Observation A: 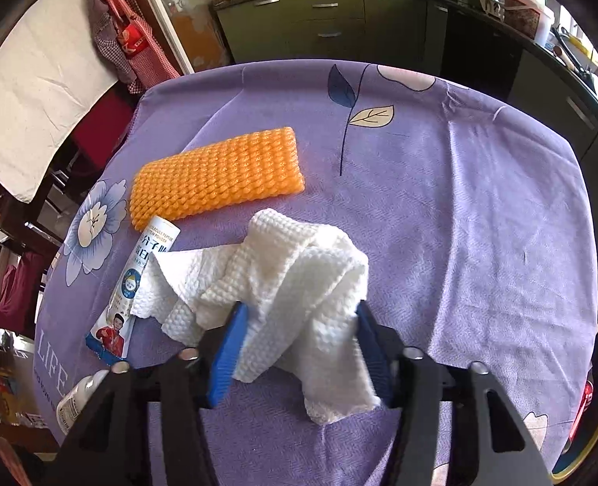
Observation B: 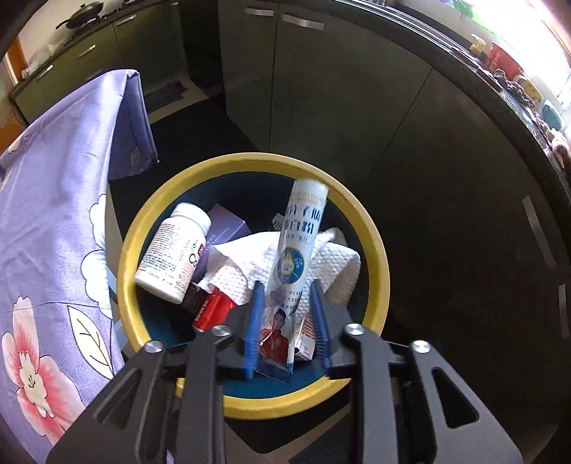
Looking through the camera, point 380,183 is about 17.6 inches away.
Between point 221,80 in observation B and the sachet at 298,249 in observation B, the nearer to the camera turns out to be the sachet at 298,249 in observation B.
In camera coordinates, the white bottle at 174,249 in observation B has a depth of 7.0 inches.
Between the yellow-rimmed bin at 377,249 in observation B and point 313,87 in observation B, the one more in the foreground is the yellow-rimmed bin at 377,249 in observation B.
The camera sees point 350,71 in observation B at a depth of 13.0 inches.
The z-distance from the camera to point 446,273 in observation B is 15.3 inches.
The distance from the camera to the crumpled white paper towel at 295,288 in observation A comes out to 4.5 inches.
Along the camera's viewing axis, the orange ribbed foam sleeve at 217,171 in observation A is 6.1 inches out.
